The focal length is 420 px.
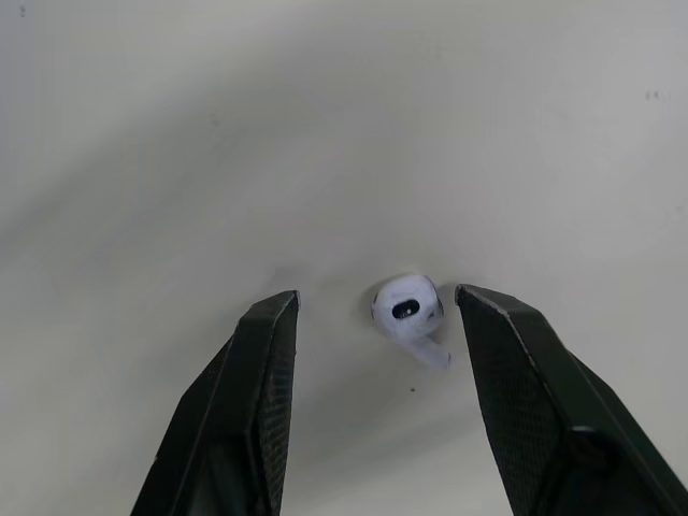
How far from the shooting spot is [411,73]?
3.50 inches

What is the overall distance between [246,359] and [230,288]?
41 mm

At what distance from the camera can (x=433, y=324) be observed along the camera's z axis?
104 mm

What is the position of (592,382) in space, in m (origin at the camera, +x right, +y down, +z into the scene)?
(0.038, 0.019, 0.064)

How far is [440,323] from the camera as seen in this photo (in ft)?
0.344

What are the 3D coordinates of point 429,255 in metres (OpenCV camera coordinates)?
(0.020, -0.001, 0.102)

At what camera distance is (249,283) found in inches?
4.20

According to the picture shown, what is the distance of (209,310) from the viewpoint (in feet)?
0.360

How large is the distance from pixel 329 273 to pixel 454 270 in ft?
0.101

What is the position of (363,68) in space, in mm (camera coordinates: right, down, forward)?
(3, -40, 88)

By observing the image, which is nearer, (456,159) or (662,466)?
(662,466)

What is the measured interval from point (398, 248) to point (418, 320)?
0.018m

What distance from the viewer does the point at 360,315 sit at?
0.108 meters

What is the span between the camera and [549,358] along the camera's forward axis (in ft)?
0.216

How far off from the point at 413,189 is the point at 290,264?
0.035m

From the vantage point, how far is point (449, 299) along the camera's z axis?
4.17 inches

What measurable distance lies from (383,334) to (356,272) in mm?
18

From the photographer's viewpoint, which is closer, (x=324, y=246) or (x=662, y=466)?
(x=662, y=466)

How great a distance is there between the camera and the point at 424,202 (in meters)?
0.098

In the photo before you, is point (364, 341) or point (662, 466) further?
point (364, 341)

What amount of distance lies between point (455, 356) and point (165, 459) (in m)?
0.072
